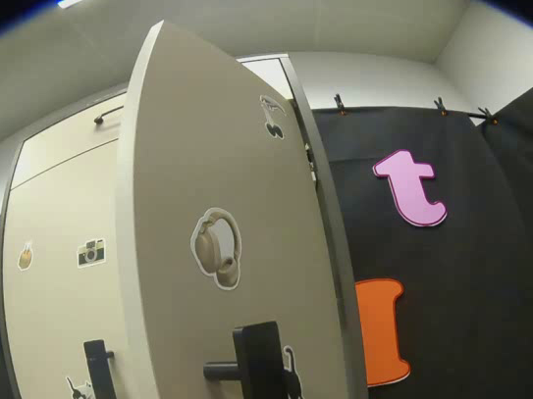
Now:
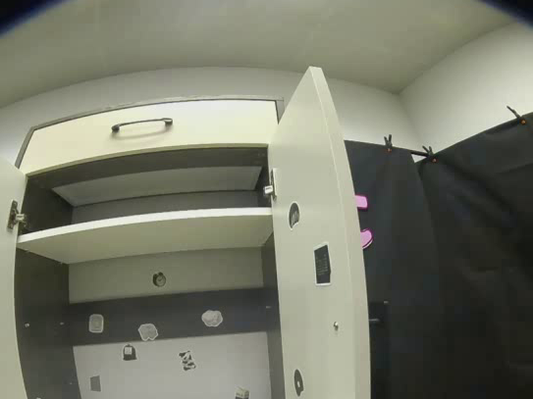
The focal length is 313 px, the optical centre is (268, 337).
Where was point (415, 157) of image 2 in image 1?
[474, 120]
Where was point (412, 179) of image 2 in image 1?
[478, 144]
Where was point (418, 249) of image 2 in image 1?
[501, 222]
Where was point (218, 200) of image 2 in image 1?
hidden
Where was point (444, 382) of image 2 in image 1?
out of view
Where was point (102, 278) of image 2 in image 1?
hidden
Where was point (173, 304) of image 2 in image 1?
hidden
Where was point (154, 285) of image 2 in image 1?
hidden
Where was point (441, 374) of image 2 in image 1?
out of view
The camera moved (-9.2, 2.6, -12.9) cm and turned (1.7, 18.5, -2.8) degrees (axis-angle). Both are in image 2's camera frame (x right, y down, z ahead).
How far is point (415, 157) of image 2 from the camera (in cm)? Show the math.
Same point in image 1: (474, 120)
Lens distortion: too large to triangulate
Estimated depth ~ 107.1 cm
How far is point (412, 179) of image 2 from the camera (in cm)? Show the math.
Same point in image 1: (478, 144)
Lens distortion: too large to triangulate
Estimated depth ~ 103.3 cm
